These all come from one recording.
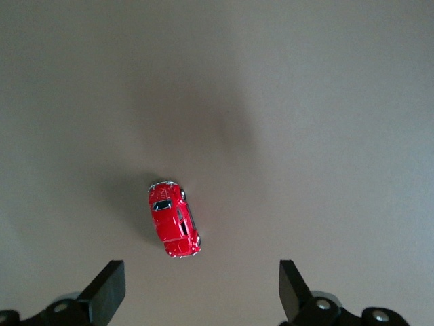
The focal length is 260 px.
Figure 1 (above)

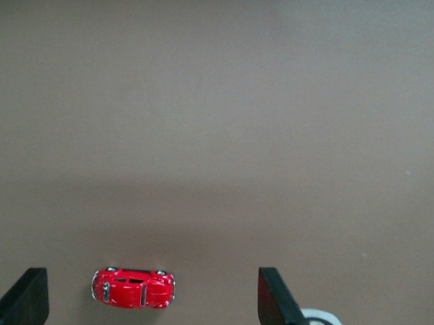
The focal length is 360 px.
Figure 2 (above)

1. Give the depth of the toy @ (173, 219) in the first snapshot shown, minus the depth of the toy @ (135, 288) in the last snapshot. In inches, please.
-5.3in
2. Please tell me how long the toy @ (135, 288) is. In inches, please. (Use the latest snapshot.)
4.4in
